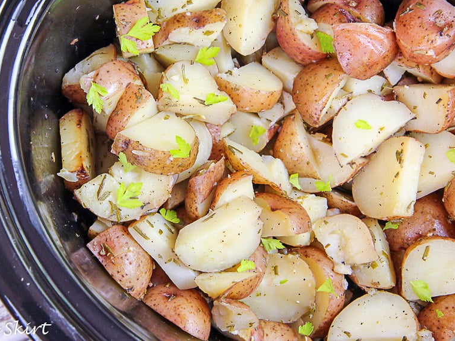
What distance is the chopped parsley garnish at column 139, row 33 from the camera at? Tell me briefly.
44.2 centimeters or so.
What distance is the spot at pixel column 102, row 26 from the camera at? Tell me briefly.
47.4 centimeters or so.
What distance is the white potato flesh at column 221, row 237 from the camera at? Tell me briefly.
43.3 centimeters or so.
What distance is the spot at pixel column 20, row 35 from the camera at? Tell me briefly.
41.3 centimeters or so.
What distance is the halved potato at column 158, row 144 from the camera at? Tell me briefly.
42.7 centimeters or so.
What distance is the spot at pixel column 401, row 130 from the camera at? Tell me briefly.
47.0 centimeters or so.
